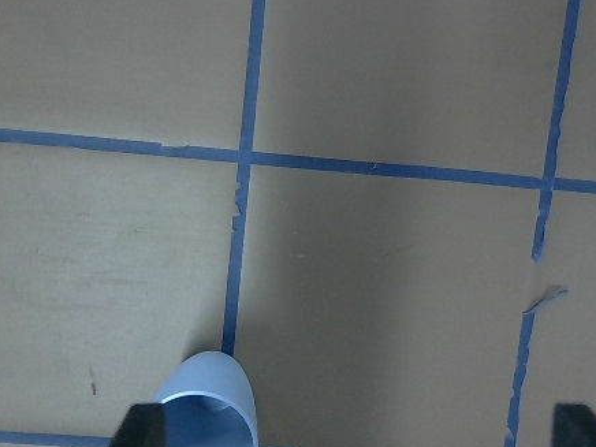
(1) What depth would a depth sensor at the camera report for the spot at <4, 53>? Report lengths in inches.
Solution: 18.4 inches
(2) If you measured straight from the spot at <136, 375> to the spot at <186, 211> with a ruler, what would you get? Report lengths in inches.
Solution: 5.5 inches
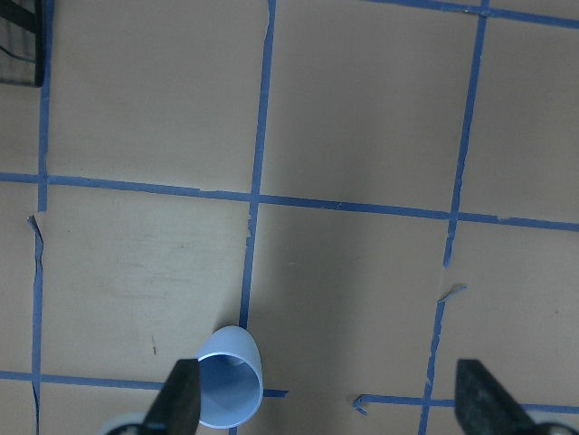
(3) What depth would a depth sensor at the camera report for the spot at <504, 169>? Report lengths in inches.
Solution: 19.9 inches
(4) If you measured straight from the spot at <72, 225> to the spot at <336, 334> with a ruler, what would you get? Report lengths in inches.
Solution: 13.3 inches
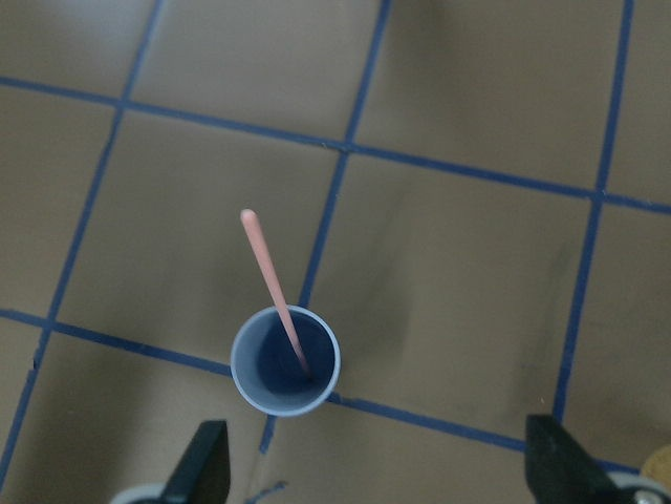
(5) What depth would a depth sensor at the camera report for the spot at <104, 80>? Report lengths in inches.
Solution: 19.0 inches
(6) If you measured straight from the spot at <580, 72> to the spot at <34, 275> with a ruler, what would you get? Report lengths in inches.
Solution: 21.7 inches
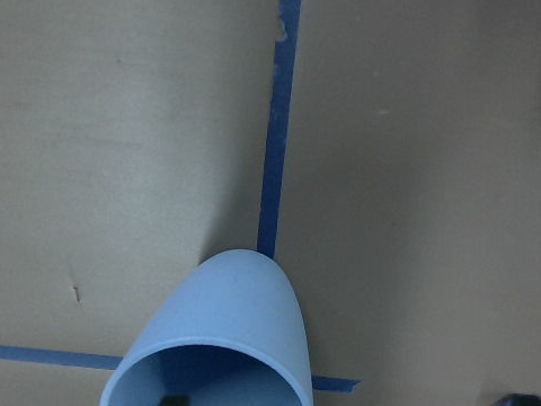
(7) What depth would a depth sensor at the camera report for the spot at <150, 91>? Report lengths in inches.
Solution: 10.3 inches
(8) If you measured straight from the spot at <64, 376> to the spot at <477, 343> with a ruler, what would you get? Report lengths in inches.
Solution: 9.7 inches
